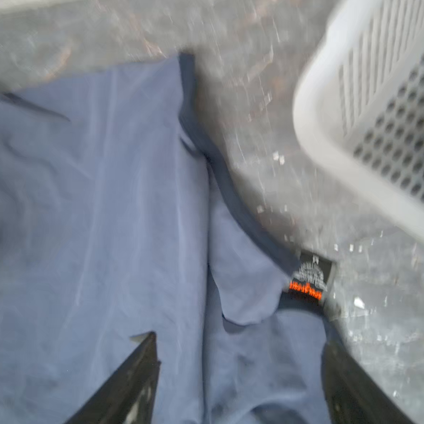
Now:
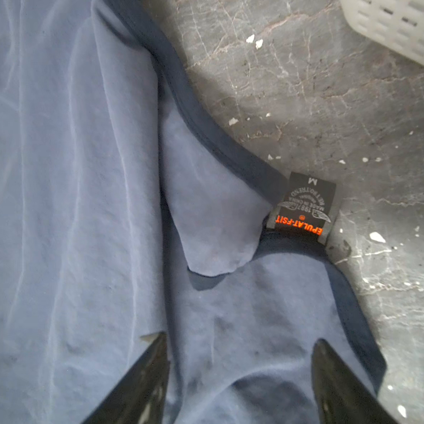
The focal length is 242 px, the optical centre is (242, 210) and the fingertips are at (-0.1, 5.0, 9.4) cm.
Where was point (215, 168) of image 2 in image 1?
[250, 247]
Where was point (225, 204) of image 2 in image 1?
[256, 274]
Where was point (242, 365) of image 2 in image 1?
[261, 394]
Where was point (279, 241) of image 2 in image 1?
[291, 301]
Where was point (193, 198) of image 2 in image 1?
[231, 265]
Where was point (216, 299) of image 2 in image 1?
[239, 340]
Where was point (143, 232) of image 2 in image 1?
[195, 288]
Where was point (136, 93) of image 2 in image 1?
[199, 191]
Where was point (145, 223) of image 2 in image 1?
[197, 281]
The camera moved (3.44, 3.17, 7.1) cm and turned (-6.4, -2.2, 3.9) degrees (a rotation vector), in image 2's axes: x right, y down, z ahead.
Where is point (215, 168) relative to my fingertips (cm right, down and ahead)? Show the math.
In image 1: (250, 247)
Lens distortion: small, but non-square pixels can throw off triangulation
Depth by eye ≈ 17.1 cm
Right of the camera ≈ -1.9 cm
Down from the camera ≈ -2.8 cm
Offset = (right, down, depth) − fingertips = (-1.9, -2.8, 17.1) − (-0.1, 5.0, 9.4) = (-1.8, -7.8, 7.7) cm
Between the fingers? no
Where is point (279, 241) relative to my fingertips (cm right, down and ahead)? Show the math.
In image 1: (291, 301)
Lens distortion: small, but non-square pixels can throw off triangulation
Depth by eye ≈ 15.8 cm
Right of the camera = (x − centre x) × depth ÷ focal length = (279 − 242) × 15.8 ÷ 242 = 2.4 cm
Down from the camera = (y − centre y) × depth ÷ focal length = (241 − 210) × 15.8 ÷ 242 = 2.0 cm
Offset = (right, down, depth) − fingertips = (2.4, 2.0, 15.8) − (-0.1, 5.0, 9.4) = (2.5, -3.0, 6.4) cm
Between the fingers? no
